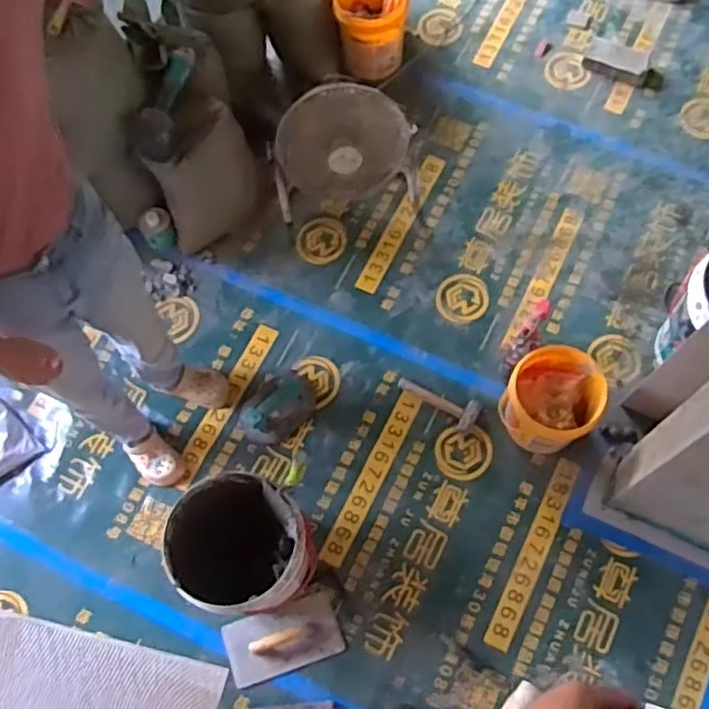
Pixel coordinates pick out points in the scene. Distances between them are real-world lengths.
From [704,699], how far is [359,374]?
4.096 feet

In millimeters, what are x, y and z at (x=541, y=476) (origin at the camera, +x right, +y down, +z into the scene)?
(524, 342, 1823)

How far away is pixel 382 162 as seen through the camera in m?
2.10

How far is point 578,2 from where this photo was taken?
2.46m

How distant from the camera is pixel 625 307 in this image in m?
2.01

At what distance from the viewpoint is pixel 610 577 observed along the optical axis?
1694 mm

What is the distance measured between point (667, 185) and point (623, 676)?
149.6 centimetres

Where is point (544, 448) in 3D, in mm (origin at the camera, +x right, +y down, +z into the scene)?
(524, 260, 1801)

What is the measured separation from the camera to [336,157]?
2005 millimetres

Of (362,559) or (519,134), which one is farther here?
(519,134)

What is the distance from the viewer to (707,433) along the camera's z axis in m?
1.23

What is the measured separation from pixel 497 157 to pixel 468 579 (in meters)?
1.35

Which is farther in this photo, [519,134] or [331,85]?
[519,134]

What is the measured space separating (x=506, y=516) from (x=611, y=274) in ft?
2.64

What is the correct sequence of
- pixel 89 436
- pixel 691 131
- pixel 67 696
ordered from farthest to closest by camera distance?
1. pixel 691 131
2. pixel 89 436
3. pixel 67 696

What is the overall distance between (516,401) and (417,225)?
2.427ft

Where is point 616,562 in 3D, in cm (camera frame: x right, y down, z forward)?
(70.1, 55.7, 171.0)

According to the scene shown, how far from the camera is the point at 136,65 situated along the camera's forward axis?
1.98 m

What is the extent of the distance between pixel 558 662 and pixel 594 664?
9.0 cm

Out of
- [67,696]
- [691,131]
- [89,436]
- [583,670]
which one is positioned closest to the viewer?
[67,696]

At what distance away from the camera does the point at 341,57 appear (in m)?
2.37

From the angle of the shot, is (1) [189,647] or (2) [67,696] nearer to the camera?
(2) [67,696]

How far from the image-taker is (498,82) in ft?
7.92
